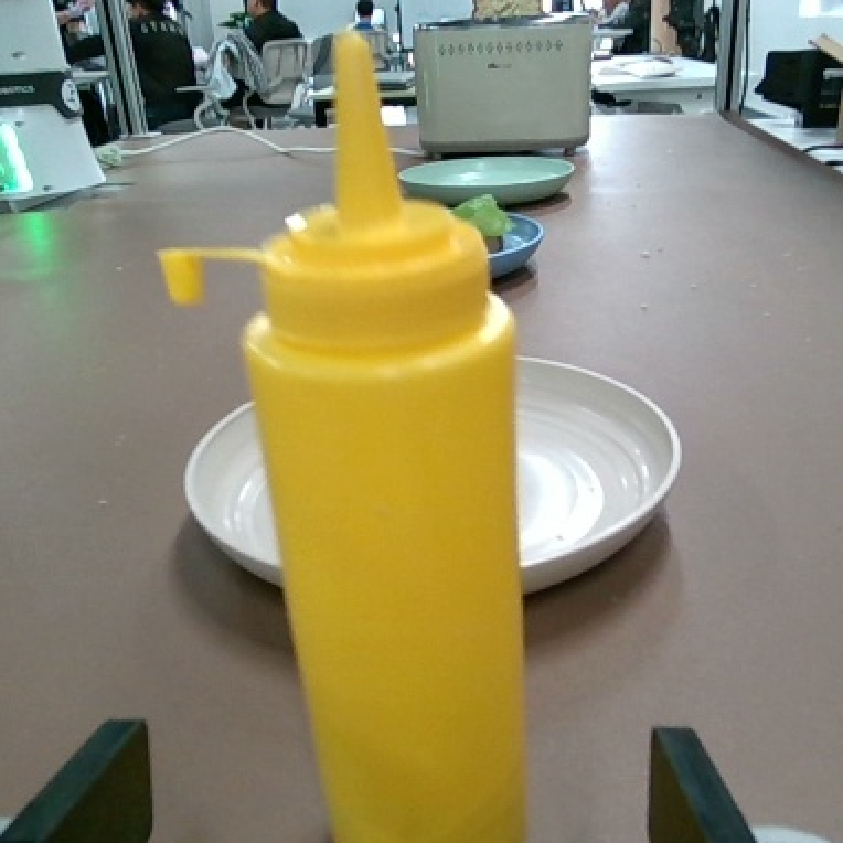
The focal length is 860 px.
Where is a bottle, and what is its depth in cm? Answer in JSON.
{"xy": [382, 343], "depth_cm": 12.7}
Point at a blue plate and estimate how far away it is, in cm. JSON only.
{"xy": [519, 241], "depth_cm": 70.2}
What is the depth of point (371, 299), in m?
0.125
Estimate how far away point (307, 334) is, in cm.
12.9
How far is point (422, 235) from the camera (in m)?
0.131
